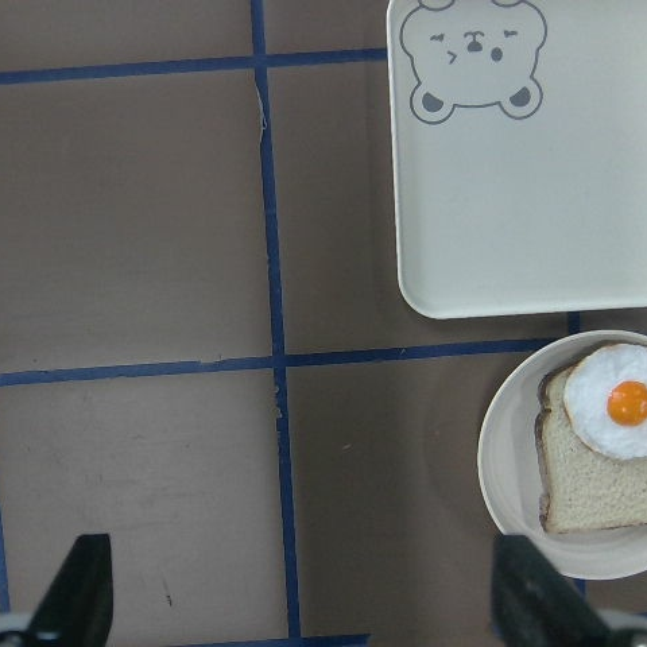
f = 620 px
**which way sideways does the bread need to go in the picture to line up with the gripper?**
left

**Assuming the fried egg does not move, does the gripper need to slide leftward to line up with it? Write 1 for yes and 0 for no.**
0

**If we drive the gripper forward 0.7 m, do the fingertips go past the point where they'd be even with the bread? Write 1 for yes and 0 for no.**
1

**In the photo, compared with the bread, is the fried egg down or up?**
up

